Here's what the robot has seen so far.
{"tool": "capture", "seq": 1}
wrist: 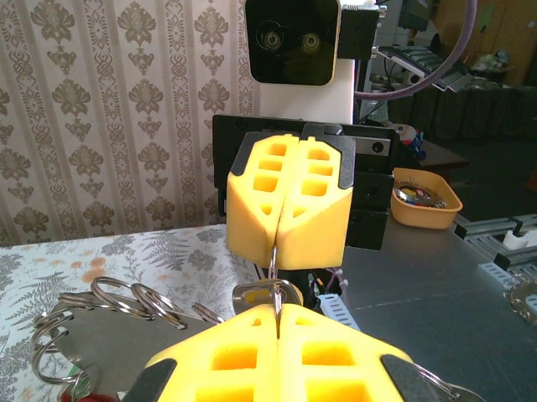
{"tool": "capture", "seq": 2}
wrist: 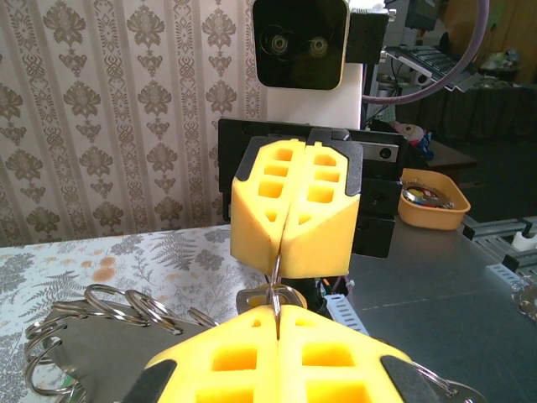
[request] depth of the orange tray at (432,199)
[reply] 89.5 centimetres
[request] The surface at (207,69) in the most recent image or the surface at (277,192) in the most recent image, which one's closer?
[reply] the surface at (277,192) in the most recent image
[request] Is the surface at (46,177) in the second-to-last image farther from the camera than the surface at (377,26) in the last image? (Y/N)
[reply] Y
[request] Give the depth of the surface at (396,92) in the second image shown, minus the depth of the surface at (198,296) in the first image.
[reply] 23.7 centimetres
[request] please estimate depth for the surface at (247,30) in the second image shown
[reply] 67.7 centimetres
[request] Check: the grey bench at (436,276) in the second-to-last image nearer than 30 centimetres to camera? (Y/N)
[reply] N
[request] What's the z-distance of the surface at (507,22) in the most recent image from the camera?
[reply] 369.4 centimetres
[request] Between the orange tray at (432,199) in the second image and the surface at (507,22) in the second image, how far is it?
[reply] 413.4 centimetres
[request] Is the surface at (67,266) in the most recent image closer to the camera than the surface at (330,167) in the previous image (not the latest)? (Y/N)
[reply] N
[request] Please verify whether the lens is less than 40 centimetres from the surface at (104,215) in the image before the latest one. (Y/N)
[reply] N
